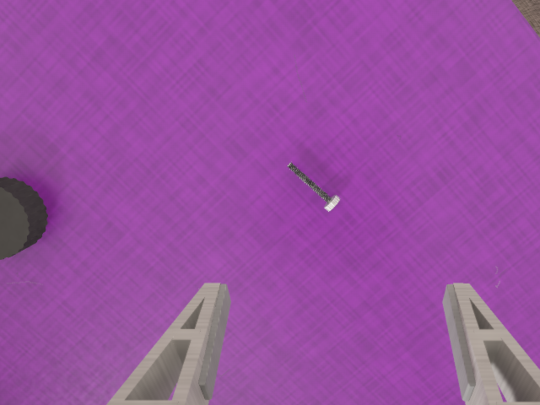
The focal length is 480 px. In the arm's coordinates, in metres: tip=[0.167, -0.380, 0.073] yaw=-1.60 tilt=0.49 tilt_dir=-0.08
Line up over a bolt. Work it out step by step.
Bolt: at (315, 188)
Where the gripper would land: (329, 195)
Error right in the image ~ -0.008 m
Error up in the image ~ 0.006 m
Image right, in the arm's axes = (cos(yaw), sin(yaw)) = (cos(-1.60), sin(-1.60)) = (-0.029, -1.000)
Image up, in the arm's axes = (-sin(yaw), cos(yaw)) = (1.000, -0.029)
Move = error right * image right + error up * image up = -0.008 * (-0.029, -1.000) + 0.006 * (1.000, -0.029) = (0.006, 0.008) m
New position = tip + move = (0.167, -0.380) + (0.006, 0.008) = (0.173, -0.372) m
Length of the move = sqrt(0.006**2 + 0.008**2) = 0.010 m
Lined up before the move (within 0.02 m)? 0.010 < 0.02, so yes
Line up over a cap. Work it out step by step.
Cap: at (5, 218)
Where the gripper would land: (329, 195)
Error right in the image ~ -0.166 m
Error up in the image ~ -0.007 m
Image right, in the arm's axes = (cos(yaw), sin(yaw)) = (cos(-1.60), sin(-1.60)) = (-0.029, -1.000)
Image up, in the arm's axes = (-sin(yaw), cos(yaw)) = (1.000, -0.029)
Move = error right * image right + error up * image up = -0.166 * (-0.029, -1.000) + (-0.007) * (1.000, -0.029) = (-0.002, 0.166) m
New position = tip + move = (0.167, -0.380) + (-0.002, 0.166) = (0.165, -0.214) m
Length of the move = sqrt((-0.002)**2 + 0.166**2) = 0.166 m
Lined up before the move (within 0.02 m)? 0.166 >= 0.02, so no
